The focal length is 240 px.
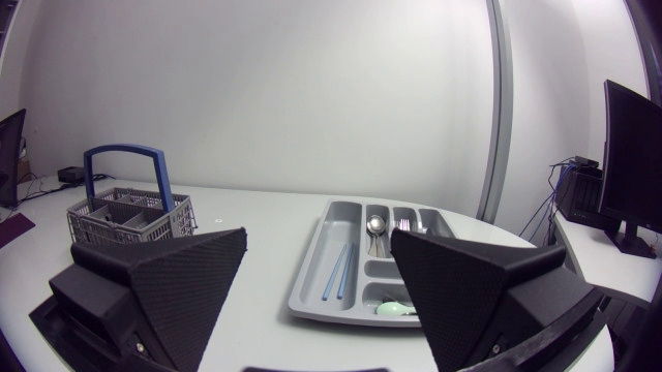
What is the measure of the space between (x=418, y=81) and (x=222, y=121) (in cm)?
70.6

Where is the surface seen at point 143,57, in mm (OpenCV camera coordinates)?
(-742, -487, 678)

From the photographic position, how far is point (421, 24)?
2.255 ft

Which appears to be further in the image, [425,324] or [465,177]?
[465,177]

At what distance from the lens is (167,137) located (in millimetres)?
765

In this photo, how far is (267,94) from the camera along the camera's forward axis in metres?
0.745

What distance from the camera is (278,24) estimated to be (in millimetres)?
685

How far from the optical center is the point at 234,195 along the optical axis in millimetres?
734

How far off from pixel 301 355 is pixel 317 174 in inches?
25.21

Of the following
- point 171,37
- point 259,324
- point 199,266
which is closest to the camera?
point 199,266

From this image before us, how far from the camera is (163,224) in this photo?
0.270m

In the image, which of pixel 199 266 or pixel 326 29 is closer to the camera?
pixel 199 266

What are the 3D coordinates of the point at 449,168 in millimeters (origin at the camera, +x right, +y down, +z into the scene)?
(494, -20, 815)

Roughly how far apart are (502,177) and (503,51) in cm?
38.8

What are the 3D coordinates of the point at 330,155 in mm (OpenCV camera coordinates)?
(30, -63, 800)

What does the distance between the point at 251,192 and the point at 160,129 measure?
461mm

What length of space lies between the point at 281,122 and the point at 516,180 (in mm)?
1044

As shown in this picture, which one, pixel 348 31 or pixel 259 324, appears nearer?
pixel 259 324

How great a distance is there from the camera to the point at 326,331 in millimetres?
250

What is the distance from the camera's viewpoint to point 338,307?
0.293 metres

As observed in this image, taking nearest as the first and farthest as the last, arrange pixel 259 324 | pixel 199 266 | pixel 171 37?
1. pixel 199 266
2. pixel 259 324
3. pixel 171 37

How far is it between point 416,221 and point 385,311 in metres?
0.278

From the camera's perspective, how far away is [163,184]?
27.9cm
